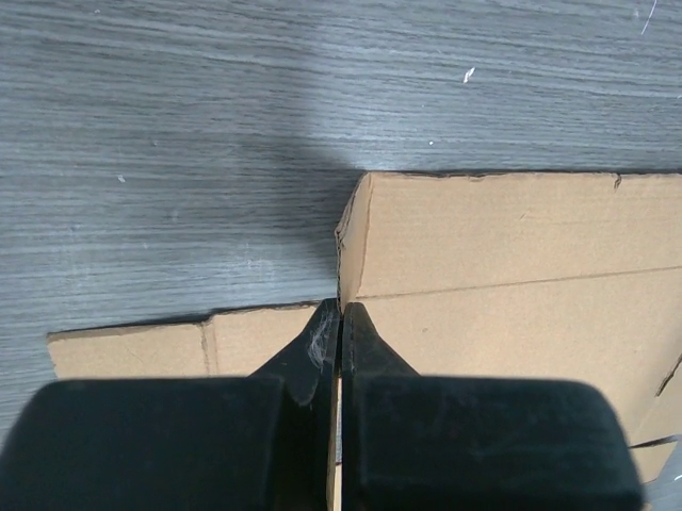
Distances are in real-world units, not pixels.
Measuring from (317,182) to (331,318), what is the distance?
0.061m

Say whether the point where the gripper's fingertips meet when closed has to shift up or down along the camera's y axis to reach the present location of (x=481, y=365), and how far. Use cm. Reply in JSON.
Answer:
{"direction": "down", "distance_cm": 4.6}

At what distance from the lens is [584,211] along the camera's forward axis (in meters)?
0.207

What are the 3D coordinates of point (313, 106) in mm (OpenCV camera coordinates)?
(-10, -53, 148)

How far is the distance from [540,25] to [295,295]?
144 mm

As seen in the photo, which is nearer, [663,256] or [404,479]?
[404,479]

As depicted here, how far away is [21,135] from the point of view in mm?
127

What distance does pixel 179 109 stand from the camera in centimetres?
13.6

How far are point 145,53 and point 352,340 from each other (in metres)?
0.106

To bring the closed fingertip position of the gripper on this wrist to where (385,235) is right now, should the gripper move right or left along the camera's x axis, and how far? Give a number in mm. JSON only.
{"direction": "right", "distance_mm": 21}

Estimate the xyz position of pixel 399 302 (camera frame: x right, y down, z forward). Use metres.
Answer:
(0.028, 0.022, 0.202)

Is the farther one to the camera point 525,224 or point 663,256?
point 663,256

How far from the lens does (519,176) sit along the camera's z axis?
0.610 feet

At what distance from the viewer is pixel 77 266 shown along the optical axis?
0.151 meters

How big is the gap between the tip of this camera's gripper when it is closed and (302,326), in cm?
4.7

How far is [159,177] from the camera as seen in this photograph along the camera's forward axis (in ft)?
0.474

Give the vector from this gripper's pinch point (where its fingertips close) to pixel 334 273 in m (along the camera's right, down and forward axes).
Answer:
(-0.001, -0.010, 0.034)

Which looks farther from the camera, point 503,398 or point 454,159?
point 454,159

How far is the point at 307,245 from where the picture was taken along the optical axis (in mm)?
174

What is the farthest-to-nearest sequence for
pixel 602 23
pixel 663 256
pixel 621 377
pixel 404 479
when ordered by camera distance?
pixel 621 377, pixel 663 256, pixel 602 23, pixel 404 479

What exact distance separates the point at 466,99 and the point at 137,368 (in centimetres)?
17.5

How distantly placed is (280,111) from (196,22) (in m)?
0.036

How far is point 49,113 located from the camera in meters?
0.127

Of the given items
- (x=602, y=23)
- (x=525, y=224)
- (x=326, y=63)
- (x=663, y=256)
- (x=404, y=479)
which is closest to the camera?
(x=404, y=479)

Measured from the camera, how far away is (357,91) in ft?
0.489

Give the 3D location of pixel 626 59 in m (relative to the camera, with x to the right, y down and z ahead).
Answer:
(0.119, -0.083, 0.173)

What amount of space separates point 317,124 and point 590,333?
8.58 inches
